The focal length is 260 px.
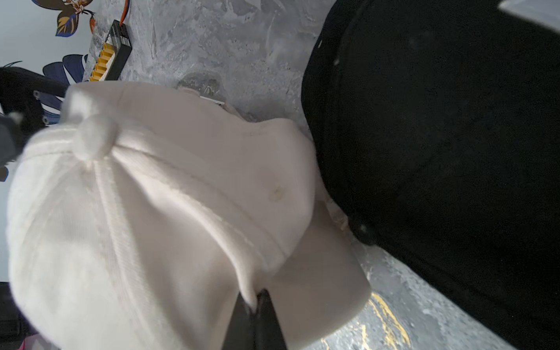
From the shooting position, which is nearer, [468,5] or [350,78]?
[468,5]

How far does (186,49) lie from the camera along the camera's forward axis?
295 millimetres

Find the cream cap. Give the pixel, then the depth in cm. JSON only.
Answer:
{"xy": [154, 210], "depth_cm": 8.6}

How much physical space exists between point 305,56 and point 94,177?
0.551ft

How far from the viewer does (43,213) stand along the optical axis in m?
0.082

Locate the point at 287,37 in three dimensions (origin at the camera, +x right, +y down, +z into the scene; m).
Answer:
(0.005, -0.106, 0.212)

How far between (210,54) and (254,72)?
2.86 inches

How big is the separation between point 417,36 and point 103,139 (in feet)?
0.403

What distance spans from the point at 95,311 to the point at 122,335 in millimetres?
11

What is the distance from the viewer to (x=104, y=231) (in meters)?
0.080

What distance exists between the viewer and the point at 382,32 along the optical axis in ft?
0.376

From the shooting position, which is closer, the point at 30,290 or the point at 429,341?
the point at 30,290

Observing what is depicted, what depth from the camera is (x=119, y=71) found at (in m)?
0.400

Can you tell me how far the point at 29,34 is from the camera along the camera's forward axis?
47.2 cm

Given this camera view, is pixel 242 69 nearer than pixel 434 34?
No

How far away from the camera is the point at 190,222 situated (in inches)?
3.43

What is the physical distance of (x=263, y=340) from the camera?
72 mm

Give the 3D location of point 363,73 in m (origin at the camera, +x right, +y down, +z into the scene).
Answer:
(0.036, -0.042, 0.118)
